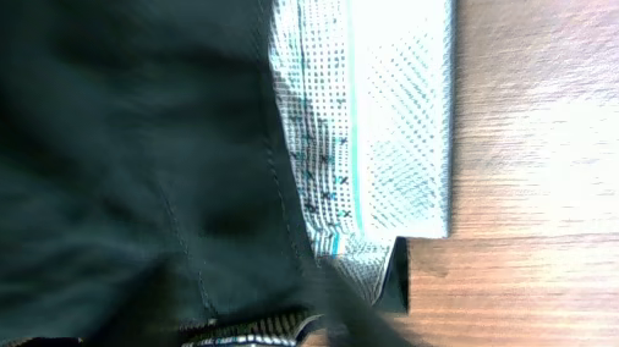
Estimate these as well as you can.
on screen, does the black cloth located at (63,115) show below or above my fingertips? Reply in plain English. In the image, the black cloth located at (63,115) is above the fingertips.
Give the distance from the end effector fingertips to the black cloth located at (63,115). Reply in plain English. Distance from the claw tips to the black cloth located at (63,115) is estimated at 95 mm.
